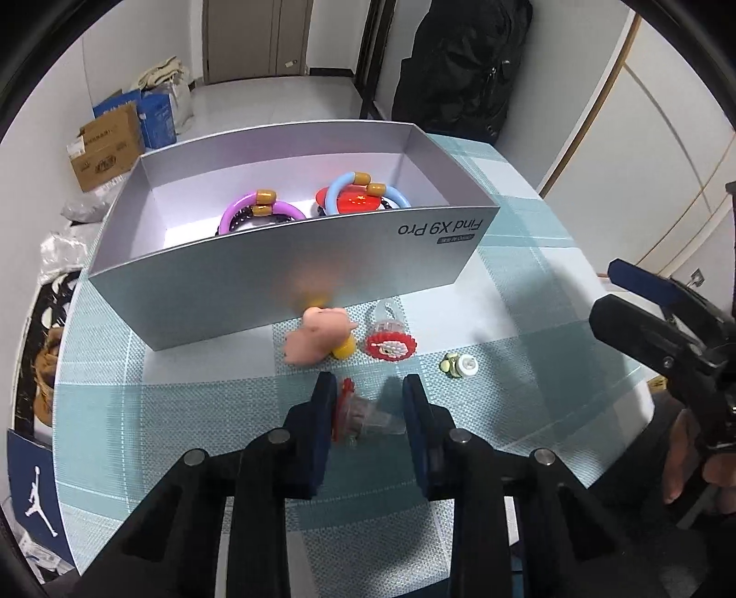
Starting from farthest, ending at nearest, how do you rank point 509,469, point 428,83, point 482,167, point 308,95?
point 308,95 > point 428,83 > point 482,167 > point 509,469

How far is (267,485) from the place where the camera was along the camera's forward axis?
5.5 cm

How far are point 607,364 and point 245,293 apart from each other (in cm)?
25.0

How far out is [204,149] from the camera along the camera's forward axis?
0.126 meters

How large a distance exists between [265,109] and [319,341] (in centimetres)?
164.0

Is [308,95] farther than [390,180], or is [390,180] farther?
[308,95]

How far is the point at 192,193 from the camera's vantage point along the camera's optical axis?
0.146 metres

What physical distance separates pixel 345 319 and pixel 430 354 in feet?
0.165

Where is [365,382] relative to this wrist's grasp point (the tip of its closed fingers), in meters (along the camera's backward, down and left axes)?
(-0.001, -0.003, 0.001)

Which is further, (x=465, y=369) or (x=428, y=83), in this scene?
(x=428, y=83)

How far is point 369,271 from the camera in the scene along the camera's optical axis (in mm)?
130

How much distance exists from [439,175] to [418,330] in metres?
0.096

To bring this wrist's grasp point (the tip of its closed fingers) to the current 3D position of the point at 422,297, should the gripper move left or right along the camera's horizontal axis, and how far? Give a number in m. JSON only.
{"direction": "right", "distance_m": 0.032}

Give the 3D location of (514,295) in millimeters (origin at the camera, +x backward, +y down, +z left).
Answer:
(-177, -13, -102)

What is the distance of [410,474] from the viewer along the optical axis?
0.111 meters

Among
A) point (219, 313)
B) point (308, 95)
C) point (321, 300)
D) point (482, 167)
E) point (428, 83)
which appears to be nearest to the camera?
point (219, 313)

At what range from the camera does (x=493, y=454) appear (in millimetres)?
66

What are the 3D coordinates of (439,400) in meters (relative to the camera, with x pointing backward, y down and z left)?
(-0.132, 0.042, -0.036)

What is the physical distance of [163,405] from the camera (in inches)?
4.14

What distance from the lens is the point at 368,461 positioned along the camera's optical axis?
0.112 m

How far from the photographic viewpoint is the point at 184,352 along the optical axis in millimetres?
121

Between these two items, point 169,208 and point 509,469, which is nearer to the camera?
point 509,469

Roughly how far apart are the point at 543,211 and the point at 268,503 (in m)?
0.327

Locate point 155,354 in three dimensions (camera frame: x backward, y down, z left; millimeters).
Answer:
(-117, 21, 110)

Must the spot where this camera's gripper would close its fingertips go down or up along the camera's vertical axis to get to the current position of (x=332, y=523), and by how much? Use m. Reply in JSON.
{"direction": "down", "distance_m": 0.053}

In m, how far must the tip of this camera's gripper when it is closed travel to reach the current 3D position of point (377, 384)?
0.006
